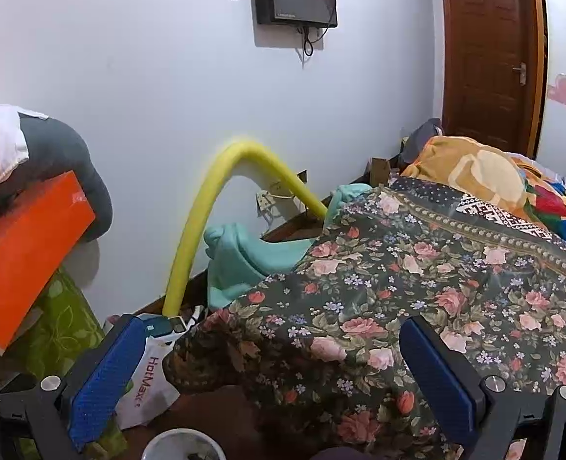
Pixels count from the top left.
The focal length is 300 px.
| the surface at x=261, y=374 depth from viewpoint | 42.5 cm |
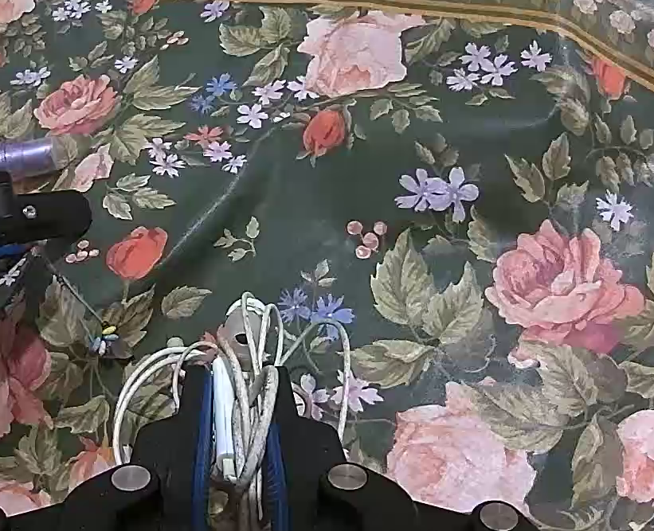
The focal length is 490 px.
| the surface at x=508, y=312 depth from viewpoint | 16.0 cm |
